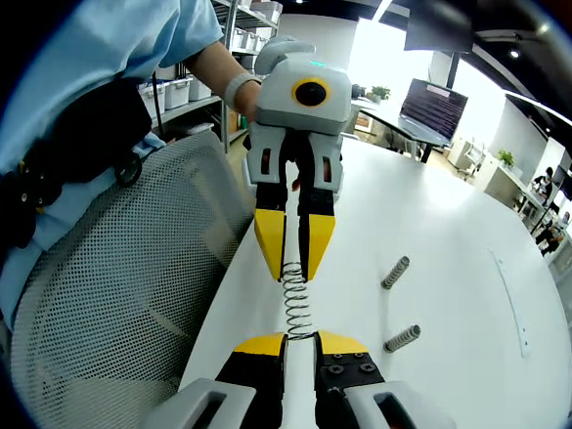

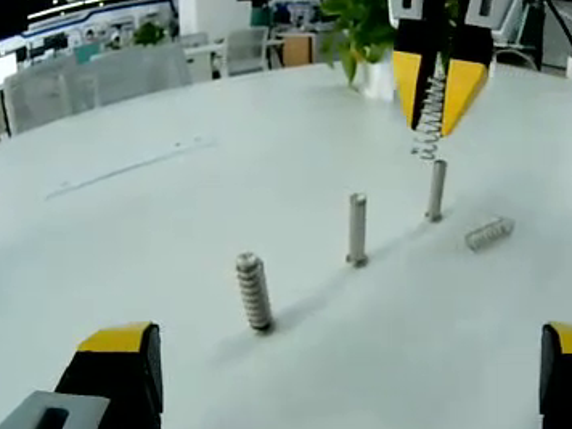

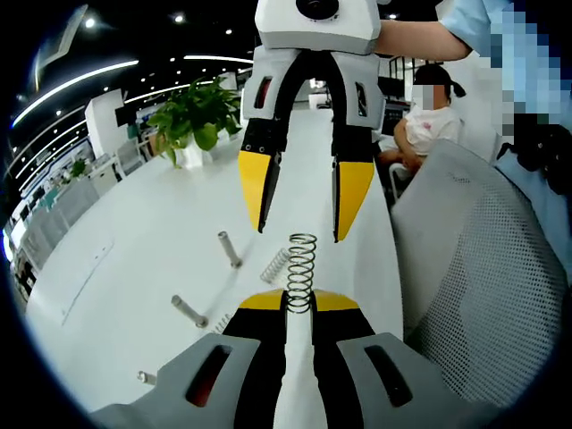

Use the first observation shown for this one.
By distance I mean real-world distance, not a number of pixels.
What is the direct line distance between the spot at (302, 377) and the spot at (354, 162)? 52.5 centimetres.
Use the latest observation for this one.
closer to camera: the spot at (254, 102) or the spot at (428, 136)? The spot at (254, 102).
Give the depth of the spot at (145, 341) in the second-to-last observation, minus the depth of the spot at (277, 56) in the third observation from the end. -3.8 centimetres.
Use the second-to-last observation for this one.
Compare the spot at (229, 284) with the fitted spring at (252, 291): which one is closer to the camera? The fitted spring at (252, 291).
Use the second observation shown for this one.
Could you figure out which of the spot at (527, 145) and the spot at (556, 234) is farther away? The spot at (527, 145).
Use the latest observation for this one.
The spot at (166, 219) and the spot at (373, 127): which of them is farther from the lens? The spot at (166, 219).
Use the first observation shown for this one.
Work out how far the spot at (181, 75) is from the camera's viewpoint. 158.8 centimetres.
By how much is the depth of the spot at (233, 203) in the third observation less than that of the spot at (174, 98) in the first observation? 91.7 centimetres.
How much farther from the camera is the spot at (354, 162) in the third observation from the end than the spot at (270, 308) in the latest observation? 46.4 centimetres.
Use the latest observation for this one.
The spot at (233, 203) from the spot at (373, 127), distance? 32.7 centimetres.
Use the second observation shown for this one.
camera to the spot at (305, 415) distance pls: 15.6 centimetres.
